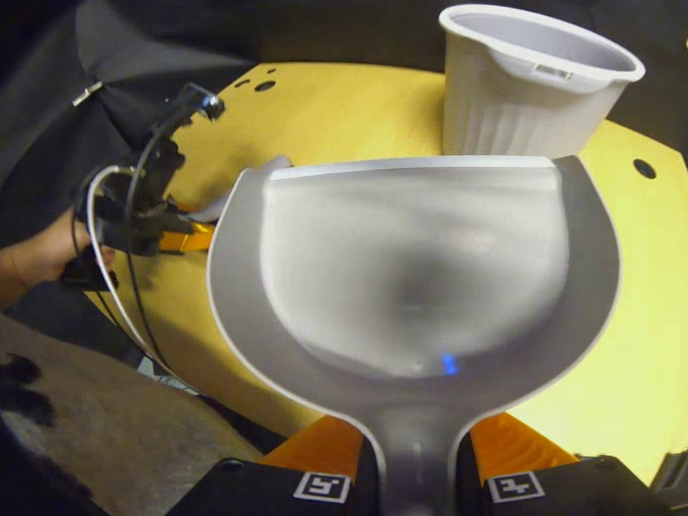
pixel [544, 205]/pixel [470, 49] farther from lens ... Pixel [470, 49].
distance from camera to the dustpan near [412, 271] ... 15.6 cm.
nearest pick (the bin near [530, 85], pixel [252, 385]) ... The bin near [530, 85].
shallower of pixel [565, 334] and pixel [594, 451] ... Pixel [565, 334].
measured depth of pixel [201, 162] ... 54.7 cm.
